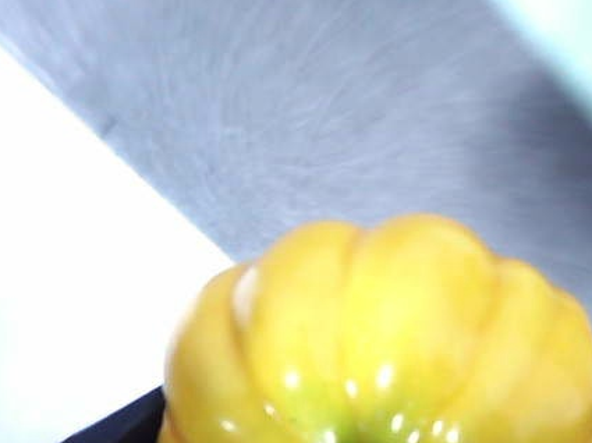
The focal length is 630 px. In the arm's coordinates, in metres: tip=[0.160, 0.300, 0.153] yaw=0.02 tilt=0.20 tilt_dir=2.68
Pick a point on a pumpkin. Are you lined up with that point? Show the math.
Pumpkin: at (389, 400)
Where the gripper would land: (391, 402)
Gap right in the image ≈ 0.004 m
Gap up in the image ≈ 0.019 m
Image right, in the arm's axes = (cos(yaw), sin(yaw)) = (cos(0.02), sin(0.02)) = (1.000, 0.020)
Image up, in the arm's axes = (-sin(yaw), cos(yaw)) = (-0.020, 1.000)
Move = gap right * image right + gap up * image up = 0.004 * (1.000, 0.020) + 0.019 * (-0.020, 1.000) = (0.004, 0.019) m
Target = tip + move = (0.160, 0.300) + (0.004, 0.019) = (0.164, 0.319) m
Distance to move = sqrt(0.004^2 + 0.019^2) = 0.019 m
Lined up (within 0.02 m)? 0.019 < 0.02, so yes
